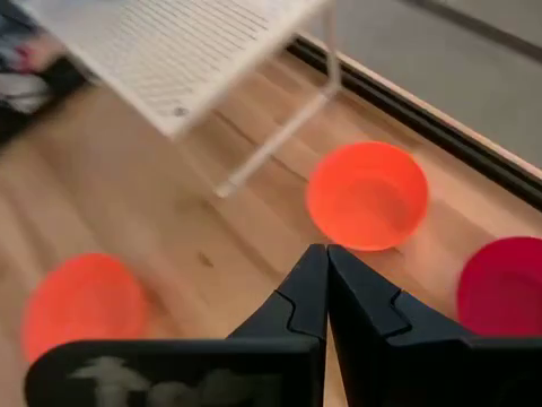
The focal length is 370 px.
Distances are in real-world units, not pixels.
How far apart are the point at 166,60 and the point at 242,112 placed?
0.146 m

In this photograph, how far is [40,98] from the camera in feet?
1.847

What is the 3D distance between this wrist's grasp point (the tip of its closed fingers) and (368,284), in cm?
3.0

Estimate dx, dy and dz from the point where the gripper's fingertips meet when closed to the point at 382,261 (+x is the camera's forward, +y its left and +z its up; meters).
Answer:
(0.261, -0.095, -0.042)

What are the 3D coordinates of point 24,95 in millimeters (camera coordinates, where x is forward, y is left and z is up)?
(554, 356, 156)

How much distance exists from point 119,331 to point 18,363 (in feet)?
0.392

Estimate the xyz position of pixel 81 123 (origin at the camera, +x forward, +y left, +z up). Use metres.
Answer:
(0.553, 0.274, 0.116)

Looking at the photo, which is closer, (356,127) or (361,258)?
(361,258)

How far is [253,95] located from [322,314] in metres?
0.469

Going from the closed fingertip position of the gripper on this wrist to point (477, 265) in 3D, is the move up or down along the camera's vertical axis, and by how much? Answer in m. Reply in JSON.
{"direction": "down", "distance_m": 0.038}

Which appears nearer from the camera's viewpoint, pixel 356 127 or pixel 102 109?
pixel 356 127

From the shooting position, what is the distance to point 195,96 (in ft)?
1.098

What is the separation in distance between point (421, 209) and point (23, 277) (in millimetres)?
464

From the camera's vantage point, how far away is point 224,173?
45.9cm

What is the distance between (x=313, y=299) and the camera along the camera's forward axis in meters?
0.072

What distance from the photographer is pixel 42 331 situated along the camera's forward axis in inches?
15.20

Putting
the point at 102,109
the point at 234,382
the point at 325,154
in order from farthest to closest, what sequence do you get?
the point at 102,109
the point at 325,154
the point at 234,382

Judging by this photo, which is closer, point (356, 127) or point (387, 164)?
point (387, 164)

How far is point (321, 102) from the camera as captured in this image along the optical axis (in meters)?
0.470

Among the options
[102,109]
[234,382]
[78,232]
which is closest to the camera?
[234,382]

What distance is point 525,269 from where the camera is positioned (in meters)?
0.322

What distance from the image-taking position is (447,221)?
0.370 metres

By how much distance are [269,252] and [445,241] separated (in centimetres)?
18.4

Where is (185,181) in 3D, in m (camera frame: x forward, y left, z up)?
(0.467, 0.105, 0.028)

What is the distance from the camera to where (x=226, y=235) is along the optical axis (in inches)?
16.64

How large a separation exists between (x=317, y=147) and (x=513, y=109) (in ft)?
4.092

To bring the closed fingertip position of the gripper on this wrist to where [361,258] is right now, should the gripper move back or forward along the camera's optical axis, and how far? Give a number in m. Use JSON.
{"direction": "forward", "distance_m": 0.267}
